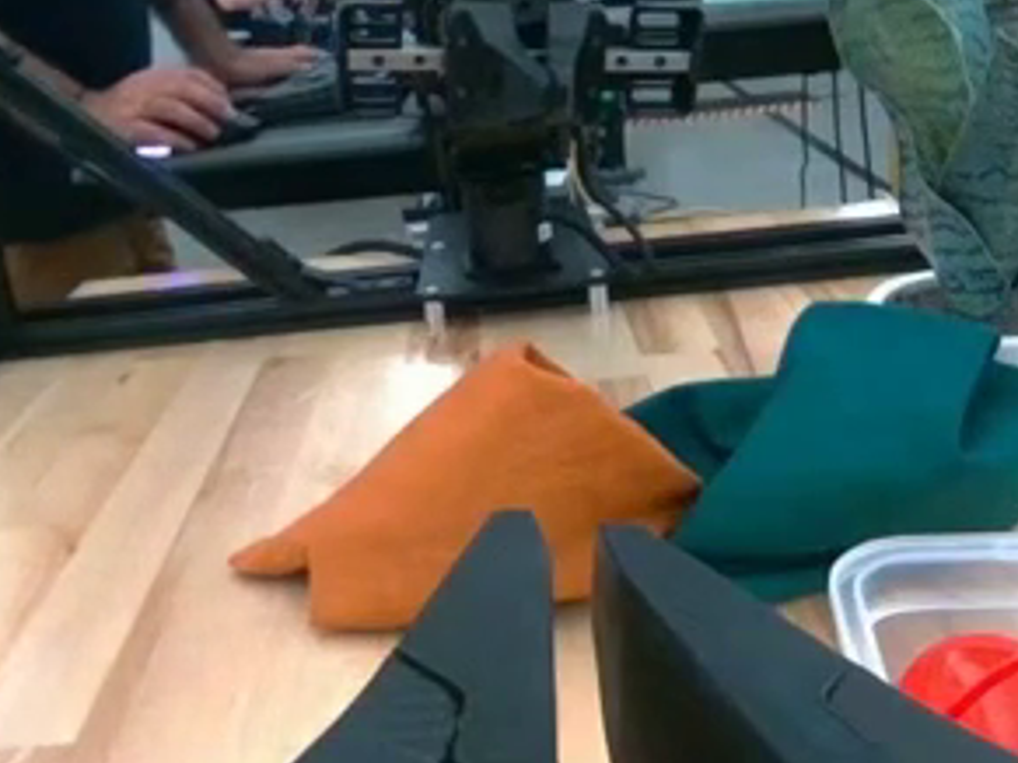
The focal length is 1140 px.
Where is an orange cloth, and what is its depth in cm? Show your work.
Position in the image: (515, 446)
Edge pixels: (342, 629), (617, 413)
Span in pixels = sqrt((617 - 342)^2 + (629 - 413)^2) = 350 px
Physical span ≈ 13.2 cm
Depth = focal length * physical span / span in pixels = 1140 * 13.2 / 350 = 43.0 cm
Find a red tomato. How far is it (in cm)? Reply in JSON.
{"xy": [998, 684], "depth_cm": 28.5}
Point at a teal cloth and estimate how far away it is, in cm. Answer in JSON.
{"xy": [897, 435], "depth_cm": 39.5}
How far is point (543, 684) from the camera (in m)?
0.073
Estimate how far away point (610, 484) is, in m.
0.415
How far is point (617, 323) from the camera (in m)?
0.731
